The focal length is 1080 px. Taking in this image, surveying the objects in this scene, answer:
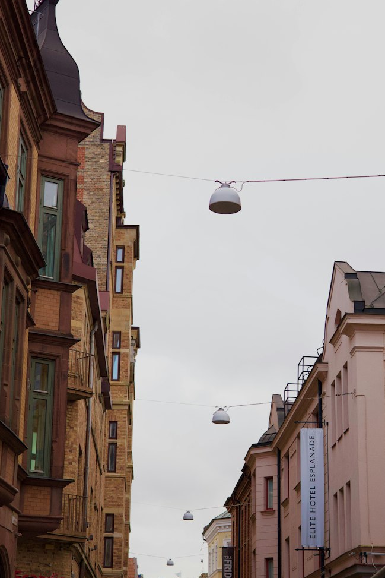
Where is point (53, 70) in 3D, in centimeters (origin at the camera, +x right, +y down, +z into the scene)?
(-342, -537, 2666)

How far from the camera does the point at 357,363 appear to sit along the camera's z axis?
30610 mm

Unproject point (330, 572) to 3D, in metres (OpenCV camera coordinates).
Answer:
(4.39, 9.05, 34.15)

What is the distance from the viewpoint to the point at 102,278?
4588 centimetres

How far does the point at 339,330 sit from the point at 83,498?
9095mm

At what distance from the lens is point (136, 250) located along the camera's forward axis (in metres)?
63.1

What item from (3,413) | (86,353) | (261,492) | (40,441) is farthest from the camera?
(261,492)

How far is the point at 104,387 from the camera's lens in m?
44.6

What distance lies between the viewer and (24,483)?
2157cm

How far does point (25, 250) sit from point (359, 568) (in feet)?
50.5

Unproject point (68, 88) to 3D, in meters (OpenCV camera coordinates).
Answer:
(-2.96, -4.79, 25.92)

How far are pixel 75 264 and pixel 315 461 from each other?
35.2ft

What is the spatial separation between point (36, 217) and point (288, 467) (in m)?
28.8

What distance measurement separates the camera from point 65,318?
23872 mm

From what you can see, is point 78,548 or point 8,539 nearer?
point 8,539

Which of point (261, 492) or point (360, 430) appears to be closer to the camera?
point (360, 430)

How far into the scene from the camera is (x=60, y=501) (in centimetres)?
2189

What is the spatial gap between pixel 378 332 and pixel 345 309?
5.70ft

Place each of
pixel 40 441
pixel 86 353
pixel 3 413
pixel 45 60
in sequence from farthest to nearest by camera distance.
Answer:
pixel 86 353 → pixel 45 60 → pixel 40 441 → pixel 3 413

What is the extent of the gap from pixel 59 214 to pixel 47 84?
338 cm

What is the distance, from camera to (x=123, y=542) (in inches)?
2149

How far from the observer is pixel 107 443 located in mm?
54777

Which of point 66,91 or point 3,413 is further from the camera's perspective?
point 66,91
